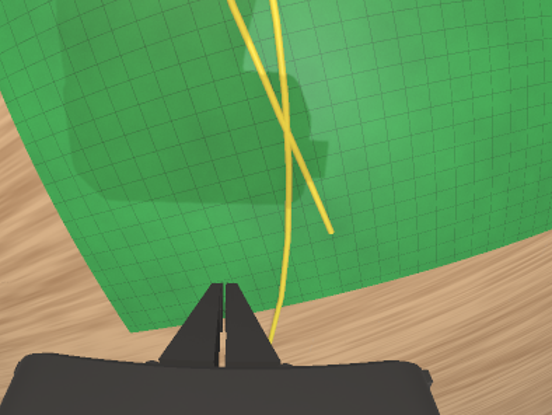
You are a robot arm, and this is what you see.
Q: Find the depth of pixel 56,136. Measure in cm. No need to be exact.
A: 19 centimetres
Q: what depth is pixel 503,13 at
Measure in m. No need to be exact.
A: 0.17 metres
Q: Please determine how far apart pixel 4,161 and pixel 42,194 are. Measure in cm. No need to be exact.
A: 3 centimetres
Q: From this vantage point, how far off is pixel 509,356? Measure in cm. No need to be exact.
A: 33 centimetres
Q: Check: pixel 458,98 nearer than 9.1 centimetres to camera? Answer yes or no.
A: no
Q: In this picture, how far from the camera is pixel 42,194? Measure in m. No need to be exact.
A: 0.21 metres
